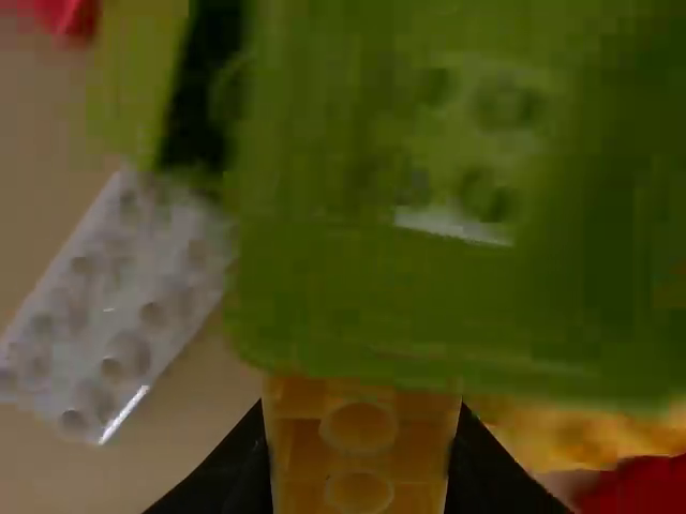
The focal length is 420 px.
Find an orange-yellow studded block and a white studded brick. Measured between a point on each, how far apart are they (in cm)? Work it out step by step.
Orange-yellow studded block: pixel (358, 441), depth ≈ 7.2 cm
White studded brick: pixel (118, 311), depth ≈ 9.8 cm
Difference across the image ≈ 6.0 cm
Depth difference = 9.8 − 7.2 = 2.6 cm
Total distance = √(difference across the image² + depth difference²) = √(6.0² + 2.6²) = 6.5 cm
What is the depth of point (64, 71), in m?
0.090
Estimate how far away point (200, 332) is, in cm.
10.7
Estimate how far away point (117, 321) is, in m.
0.099
